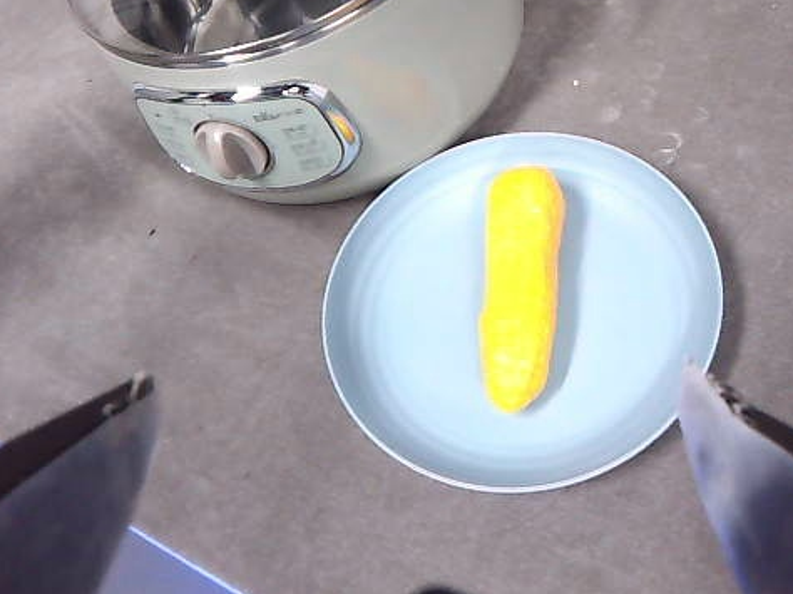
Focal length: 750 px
> Would the plate @ 631,286 need to move right to be level horizontally with the gripper, the gripper staying put? Answer yes or no.
no
> Is the miss distance between the gripper's straight path and the steamer greater than 51 mm? Answer yes or no.
no
> Up or down in the image: which way must the steamer move to reach the plate @ 631,286?
down
> Could the fingertips reach the corn by traveling at most 300 mm in a straight line? Answer yes or no.
yes
